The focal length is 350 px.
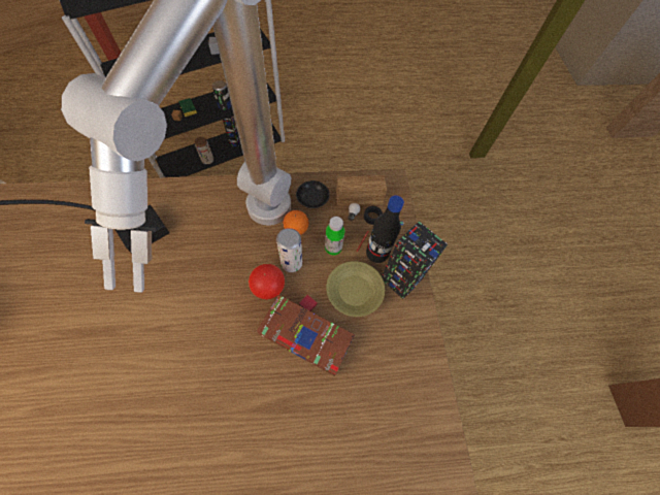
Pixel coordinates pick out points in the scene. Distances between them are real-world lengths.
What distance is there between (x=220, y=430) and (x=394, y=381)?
1.230ft

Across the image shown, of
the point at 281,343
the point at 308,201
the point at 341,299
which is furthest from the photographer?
the point at 308,201

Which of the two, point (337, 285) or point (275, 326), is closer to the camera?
point (275, 326)

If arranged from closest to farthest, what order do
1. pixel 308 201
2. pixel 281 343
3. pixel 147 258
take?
pixel 147 258, pixel 281 343, pixel 308 201

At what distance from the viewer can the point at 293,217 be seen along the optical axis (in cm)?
87.7

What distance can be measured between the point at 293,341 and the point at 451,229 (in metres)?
1.300

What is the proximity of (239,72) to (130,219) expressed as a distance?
0.284 metres

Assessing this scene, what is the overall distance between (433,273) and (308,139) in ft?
3.401

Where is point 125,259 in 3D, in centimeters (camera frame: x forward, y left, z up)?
(87.0, 50.5, -2.9)

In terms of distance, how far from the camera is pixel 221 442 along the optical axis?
0.702 metres

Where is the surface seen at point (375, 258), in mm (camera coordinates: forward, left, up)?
(874, -114, -27)

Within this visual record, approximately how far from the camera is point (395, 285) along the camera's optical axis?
0.834m

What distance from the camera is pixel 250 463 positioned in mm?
688

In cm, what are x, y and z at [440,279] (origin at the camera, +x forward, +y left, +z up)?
(168.3, -52.9, -15.5)

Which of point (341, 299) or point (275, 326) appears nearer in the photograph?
point (275, 326)

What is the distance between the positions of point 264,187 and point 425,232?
37.3 cm

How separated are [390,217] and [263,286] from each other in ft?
1.031

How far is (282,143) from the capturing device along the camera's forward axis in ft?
6.640

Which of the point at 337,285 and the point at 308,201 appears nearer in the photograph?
the point at 337,285

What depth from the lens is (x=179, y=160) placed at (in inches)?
75.88

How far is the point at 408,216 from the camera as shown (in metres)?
0.964

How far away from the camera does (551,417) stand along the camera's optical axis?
1.431 metres

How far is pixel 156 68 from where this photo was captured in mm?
462
